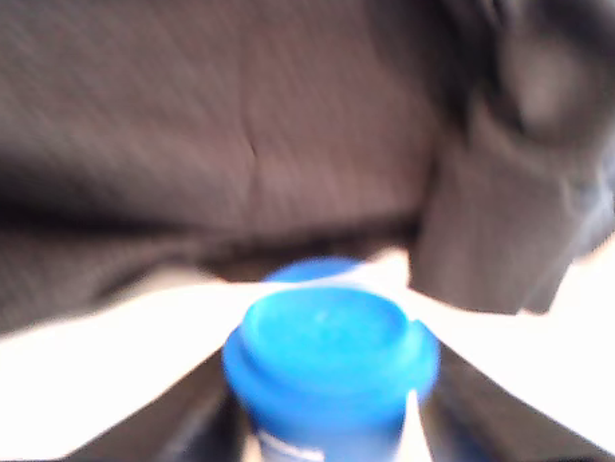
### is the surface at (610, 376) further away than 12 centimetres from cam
Yep

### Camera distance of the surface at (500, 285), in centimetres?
It's about 29.8 centimetres away.

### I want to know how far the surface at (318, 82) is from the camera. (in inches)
The surface at (318, 82) sits about 10.2 inches away.

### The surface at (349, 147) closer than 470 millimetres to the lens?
Yep

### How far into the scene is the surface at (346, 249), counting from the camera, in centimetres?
Around 30.5 centimetres.

